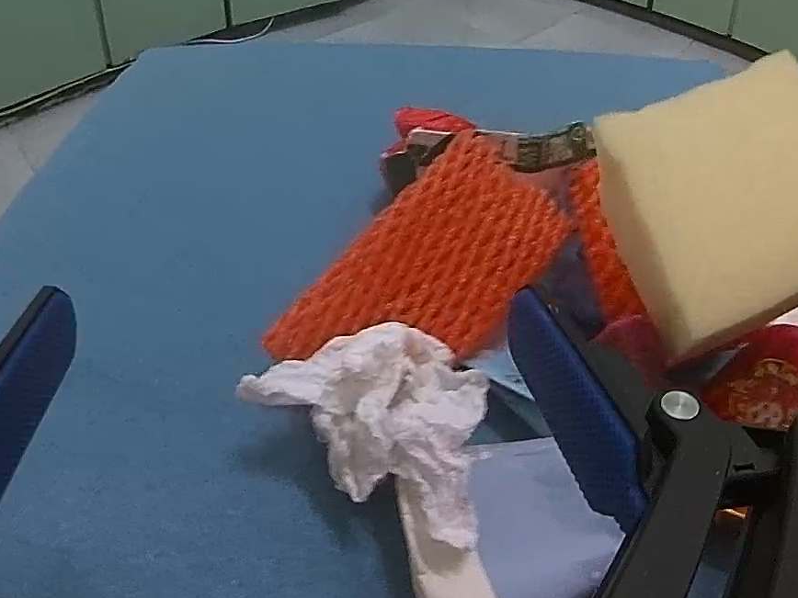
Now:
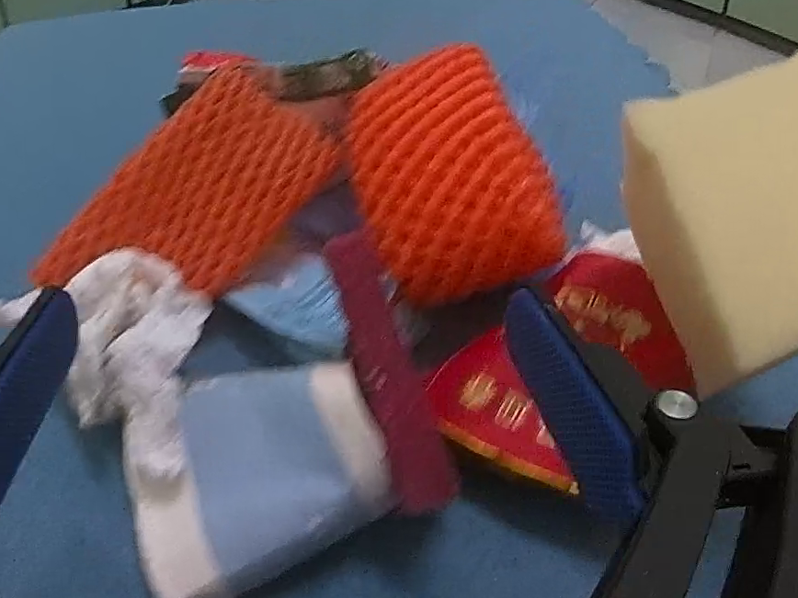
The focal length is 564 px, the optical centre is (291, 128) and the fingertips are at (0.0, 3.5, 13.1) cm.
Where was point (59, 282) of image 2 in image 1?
[299, 348]
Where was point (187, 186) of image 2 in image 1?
[434, 254]
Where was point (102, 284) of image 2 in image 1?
[380, 361]
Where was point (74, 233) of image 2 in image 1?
[317, 298]
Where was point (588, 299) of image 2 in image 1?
[781, 367]
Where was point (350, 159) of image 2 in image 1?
[583, 231]
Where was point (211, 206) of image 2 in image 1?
[459, 275]
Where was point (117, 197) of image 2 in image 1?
[363, 263]
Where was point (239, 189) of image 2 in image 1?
[486, 260]
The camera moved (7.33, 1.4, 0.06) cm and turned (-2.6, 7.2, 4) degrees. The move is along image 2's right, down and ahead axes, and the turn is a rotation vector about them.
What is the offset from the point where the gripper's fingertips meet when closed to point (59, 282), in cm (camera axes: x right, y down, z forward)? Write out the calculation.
Match in image 1: (299, 348)
Lens distortion: too large to triangulate
Estimated depth ≈ 20.1 cm
Right of the camera ≈ -9.1 cm
Down from the camera ≈ 6.0 cm
Offset = (right, down, depth) − fingertips = (-9.1, 6.0, 20.1) − (0.0, 3.5, 13.1) = (-9.1, 2.5, 7.0) cm
Between the fingers? no
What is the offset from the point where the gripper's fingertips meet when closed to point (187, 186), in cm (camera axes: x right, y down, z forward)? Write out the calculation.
Match in image 1: (434, 254)
Lens distortion: small
Without the rotation = (434, 254) rotated by (2.6, -7.2, -4) degrees = (367, 217)
Disparity in x = 367 − 187 = 180 px
Pixels from centre = 367 − 291 = 76 px
Depth = (focal length × move right − pixels from centre × move ahead) / disparity = (564 × 7.33 − 76 × 0.06) / 180 = (4134.12 − 4.56) / 180 = 4129.56 / 180 = 22.9 cm
Right of the camera = (x − centre x) × depth / focal length = (187 − 291) × 22.9 / 564 = -4.2 cm
Down from the camera = (y − centre y) × depth / focal length = (186 − 128) × 22.9 / 564 = 2.4 cm
Offset = (right, down, depth) − fingertips = (-4.2, 2.4, 22.9) − (0.0, 3.5, 13.1) = (-4.2, -1.1, 9.8) cm
Between the fingers? no
